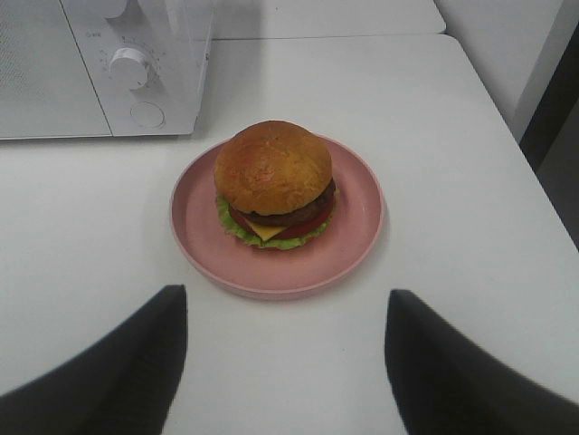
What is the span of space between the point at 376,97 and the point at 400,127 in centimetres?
6.4

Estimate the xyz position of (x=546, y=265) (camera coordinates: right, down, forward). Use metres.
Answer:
(0.228, 0.057, 0.406)

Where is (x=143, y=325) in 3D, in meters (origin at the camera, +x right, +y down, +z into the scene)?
(-0.031, 0.026, 0.095)

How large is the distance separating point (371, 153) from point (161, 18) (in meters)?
0.26

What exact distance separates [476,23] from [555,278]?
1.365 feet

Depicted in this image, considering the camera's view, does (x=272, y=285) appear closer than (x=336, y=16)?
Yes

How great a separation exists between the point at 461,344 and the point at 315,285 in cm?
29.0

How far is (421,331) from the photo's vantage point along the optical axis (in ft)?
0.32

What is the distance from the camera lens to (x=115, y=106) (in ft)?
1.60

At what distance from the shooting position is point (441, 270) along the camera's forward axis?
15.93 inches

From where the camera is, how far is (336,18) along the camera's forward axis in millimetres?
721

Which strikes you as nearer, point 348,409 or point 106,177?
point 348,409

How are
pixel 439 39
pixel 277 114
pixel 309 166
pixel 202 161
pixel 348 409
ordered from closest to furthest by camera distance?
pixel 348 409 < pixel 309 166 < pixel 202 161 < pixel 277 114 < pixel 439 39

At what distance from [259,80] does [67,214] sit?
11.77 inches

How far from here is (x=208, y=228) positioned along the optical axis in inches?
17.25

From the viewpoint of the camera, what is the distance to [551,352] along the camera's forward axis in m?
0.35

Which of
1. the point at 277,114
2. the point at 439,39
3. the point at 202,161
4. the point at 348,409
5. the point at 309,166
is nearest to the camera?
the point at 348,409

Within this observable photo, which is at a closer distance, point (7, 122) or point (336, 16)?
point (7, 122)

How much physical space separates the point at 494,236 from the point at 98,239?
0.38 meters

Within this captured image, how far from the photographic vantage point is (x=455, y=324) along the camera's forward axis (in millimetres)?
370

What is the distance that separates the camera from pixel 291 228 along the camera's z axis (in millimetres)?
401

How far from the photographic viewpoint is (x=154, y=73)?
1.514 feet

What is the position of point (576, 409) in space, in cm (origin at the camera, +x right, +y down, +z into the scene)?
(4.4, 3.2, 7.0)
